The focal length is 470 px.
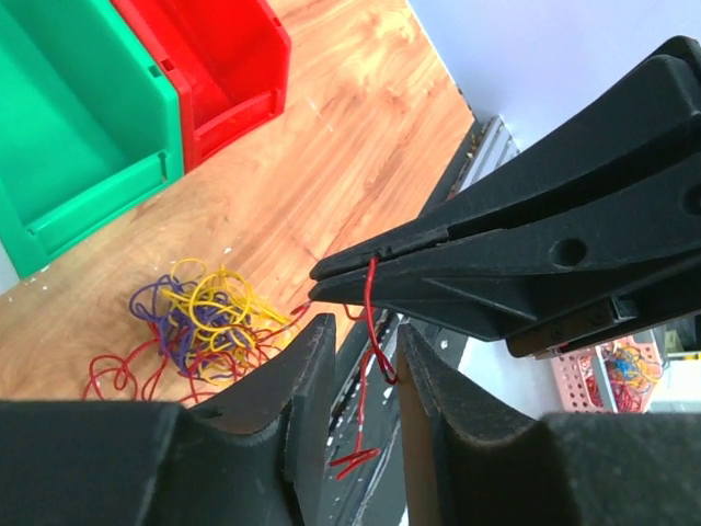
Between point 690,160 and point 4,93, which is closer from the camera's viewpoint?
point 690,160

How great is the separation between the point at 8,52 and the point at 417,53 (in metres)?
0.494

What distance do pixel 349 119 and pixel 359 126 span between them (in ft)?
0.051

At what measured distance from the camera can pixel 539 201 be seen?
0.453 feet

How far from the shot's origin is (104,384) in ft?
0.985

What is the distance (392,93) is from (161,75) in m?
0.361

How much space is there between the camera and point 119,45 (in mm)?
275

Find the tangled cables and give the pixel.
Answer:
[200, 319]

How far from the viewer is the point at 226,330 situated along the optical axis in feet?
1.149

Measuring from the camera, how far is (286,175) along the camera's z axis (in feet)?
1.445

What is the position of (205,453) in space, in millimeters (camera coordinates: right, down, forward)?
(-14, 18, 45)

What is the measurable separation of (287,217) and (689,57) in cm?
34.1

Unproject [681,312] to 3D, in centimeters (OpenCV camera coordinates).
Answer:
(10.2, 1.5, 14.1)

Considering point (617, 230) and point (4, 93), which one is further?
point (4, 93)

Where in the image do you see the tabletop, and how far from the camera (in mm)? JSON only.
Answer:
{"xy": [332, 143], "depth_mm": 492}

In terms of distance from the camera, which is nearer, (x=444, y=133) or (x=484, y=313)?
(x=484, y=313)

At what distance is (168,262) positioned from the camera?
1.133ft

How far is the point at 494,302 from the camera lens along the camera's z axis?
158 millimetres

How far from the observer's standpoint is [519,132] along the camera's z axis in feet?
2.621
